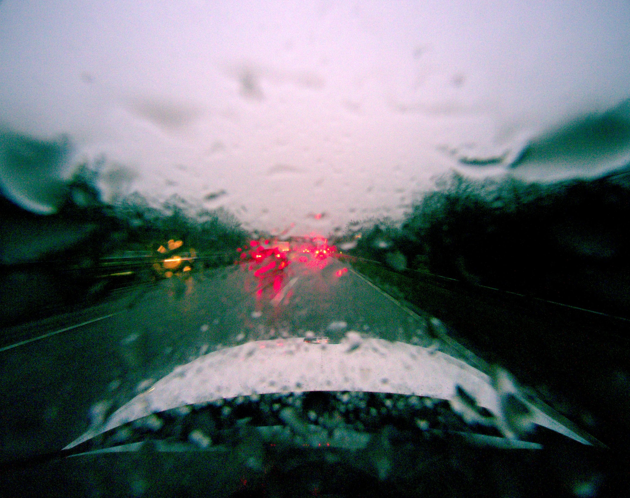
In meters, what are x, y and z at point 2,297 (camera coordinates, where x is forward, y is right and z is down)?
(7.20, -9.69, 1.50)

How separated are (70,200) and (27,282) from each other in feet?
103

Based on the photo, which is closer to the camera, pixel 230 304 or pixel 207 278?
pixel 230 304

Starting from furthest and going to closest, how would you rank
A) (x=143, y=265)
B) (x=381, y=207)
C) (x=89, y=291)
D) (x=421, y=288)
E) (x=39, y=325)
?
1. (x=381, y=207)
2. (x=143, y=265)
3. (x=89, y=291)
4. (x=421, y=288)
5. (x=39, y=325)

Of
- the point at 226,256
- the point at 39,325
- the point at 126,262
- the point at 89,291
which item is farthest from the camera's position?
the point at 226,256

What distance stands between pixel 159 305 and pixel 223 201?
57.9ft

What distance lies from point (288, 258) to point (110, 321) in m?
10.7

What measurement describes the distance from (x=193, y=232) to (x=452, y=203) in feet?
75.0

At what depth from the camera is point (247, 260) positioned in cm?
1482

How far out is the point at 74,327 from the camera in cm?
479

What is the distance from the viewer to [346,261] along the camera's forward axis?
22171 millimetres

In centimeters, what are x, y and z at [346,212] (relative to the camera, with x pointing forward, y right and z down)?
(2175, 248, -321)

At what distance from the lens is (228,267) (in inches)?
895

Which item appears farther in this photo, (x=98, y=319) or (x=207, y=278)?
(x=207, y=278)

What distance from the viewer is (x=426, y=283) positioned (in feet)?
25.5

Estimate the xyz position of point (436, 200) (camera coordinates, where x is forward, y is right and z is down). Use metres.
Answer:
(28.34, 14.08, -5.53)

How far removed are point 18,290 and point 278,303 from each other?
857cm

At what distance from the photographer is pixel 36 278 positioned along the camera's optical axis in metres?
8.09

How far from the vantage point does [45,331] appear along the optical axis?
4476 mm

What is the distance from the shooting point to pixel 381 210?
21.3 meters

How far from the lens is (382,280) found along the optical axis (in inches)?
410

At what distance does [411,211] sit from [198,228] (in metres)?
20.4

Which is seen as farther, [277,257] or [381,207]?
[381,207]
